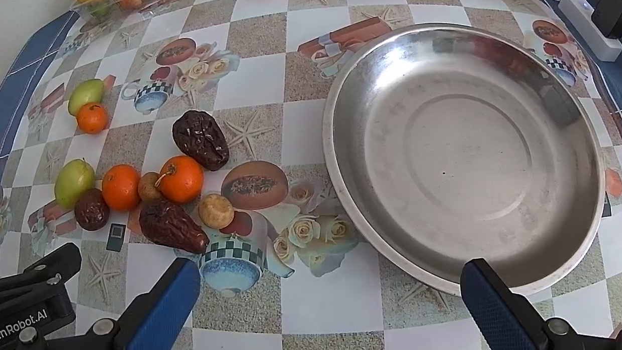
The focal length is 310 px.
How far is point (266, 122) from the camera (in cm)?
24.9
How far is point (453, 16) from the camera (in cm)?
28.0
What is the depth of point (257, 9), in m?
0.307
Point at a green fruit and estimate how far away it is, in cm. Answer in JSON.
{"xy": [76, 177], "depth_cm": 20.8}
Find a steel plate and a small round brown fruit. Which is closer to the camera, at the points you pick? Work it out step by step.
Steel plate: pixel (459, 150), depth: about 22.6 cm
Small round brown fruit: pixel (216, 211), depth: about 19.7 cm
Comparison: 19.7 < 22.6
Closer to the camera: small round brown fruit
